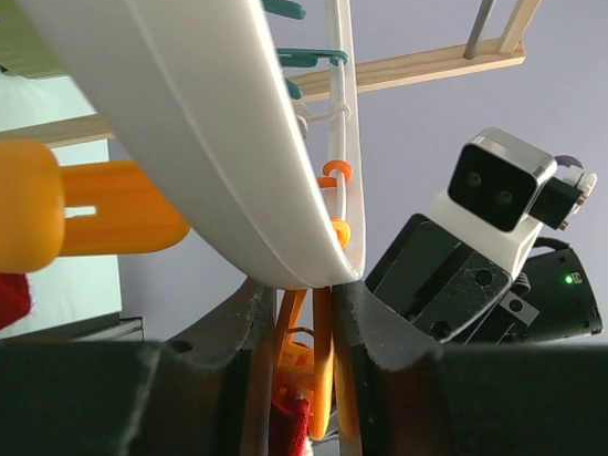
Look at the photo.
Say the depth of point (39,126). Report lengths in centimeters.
44.1
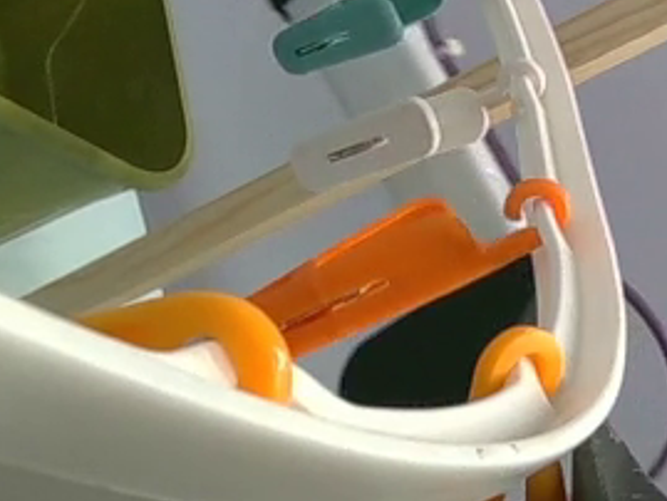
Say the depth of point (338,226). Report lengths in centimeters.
78.6
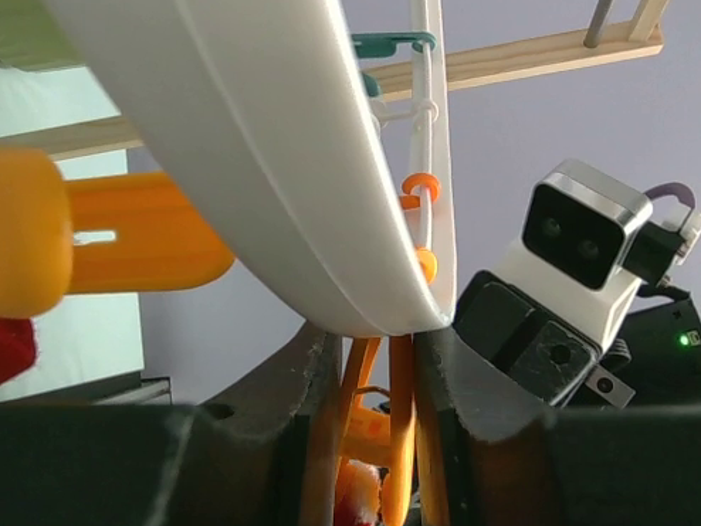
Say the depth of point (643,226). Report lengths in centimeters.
20.6
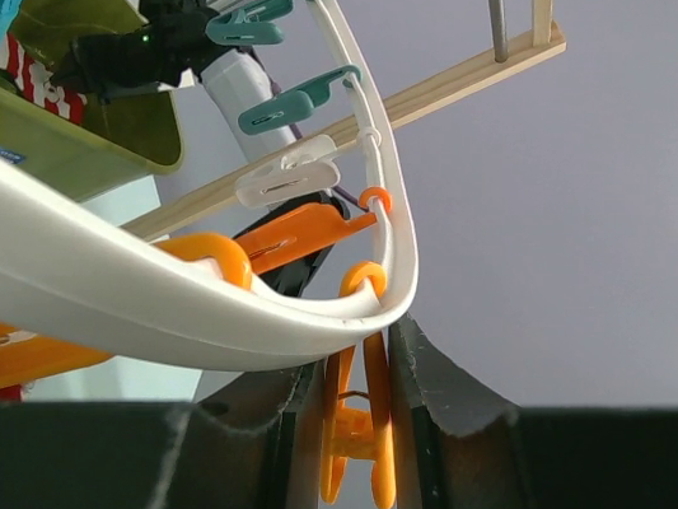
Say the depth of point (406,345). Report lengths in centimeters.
10.8
